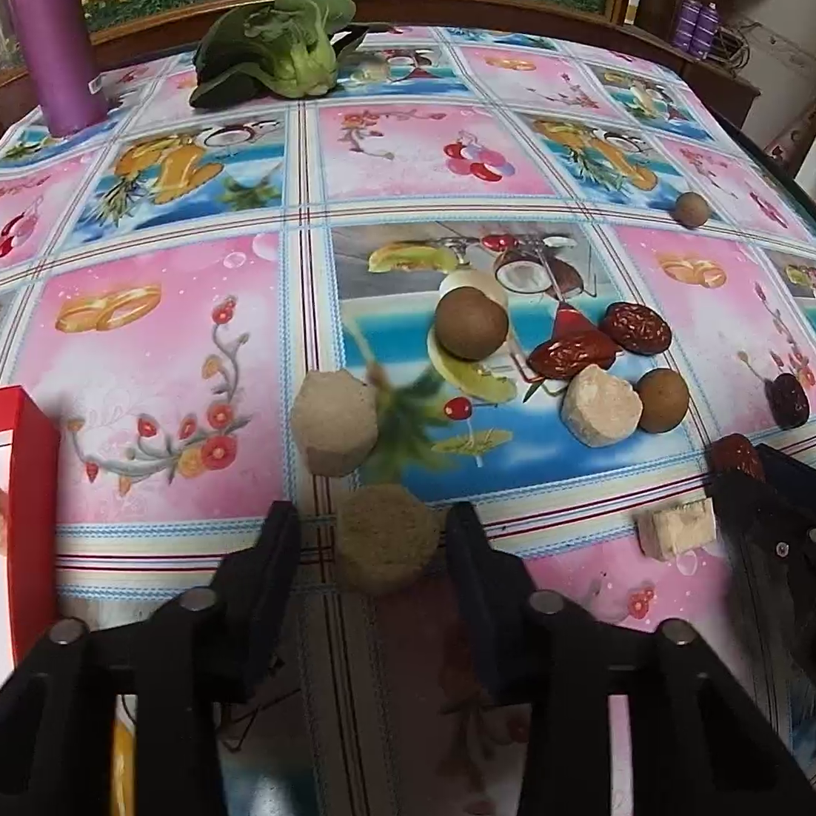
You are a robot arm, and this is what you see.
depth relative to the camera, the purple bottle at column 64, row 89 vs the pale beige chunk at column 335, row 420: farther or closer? farther
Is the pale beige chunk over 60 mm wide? nope
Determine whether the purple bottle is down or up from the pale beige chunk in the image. up
